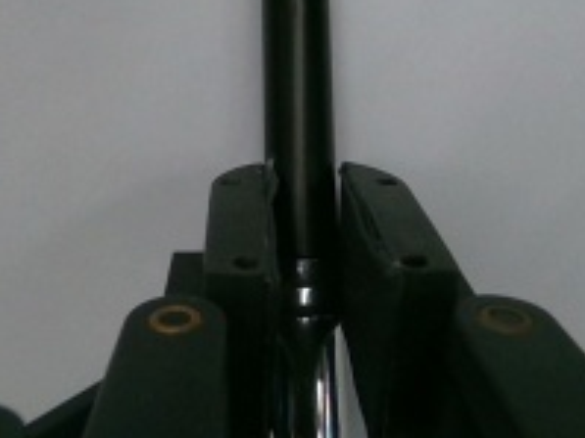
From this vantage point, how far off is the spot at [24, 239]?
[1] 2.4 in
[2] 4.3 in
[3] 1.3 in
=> 2
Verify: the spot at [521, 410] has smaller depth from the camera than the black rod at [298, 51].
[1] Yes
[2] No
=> 1
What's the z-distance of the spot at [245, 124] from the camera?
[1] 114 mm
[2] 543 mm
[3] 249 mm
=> 1
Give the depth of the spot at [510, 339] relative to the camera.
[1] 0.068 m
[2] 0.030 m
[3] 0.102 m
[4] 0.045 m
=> 1
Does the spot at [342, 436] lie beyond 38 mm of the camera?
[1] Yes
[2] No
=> 1
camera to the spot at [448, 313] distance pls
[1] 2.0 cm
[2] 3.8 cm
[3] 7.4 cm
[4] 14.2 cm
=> 3
